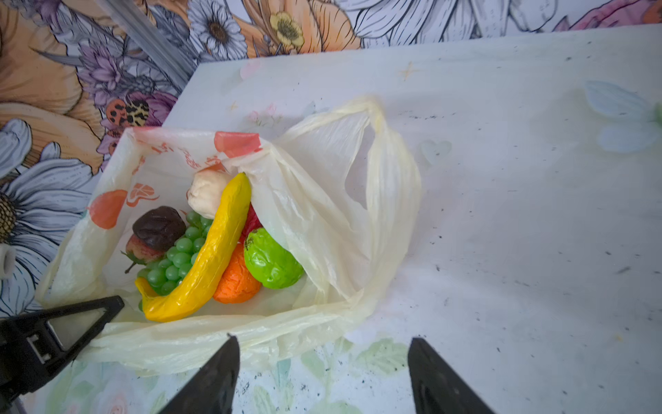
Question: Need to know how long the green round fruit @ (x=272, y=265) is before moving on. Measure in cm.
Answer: Around 7 cm

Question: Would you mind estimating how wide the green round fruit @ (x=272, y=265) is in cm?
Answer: Around 4 cm

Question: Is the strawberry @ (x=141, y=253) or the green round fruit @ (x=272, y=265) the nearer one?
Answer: The green round fruit

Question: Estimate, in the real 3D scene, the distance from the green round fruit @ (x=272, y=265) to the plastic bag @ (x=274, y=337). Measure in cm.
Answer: Around 6 cm

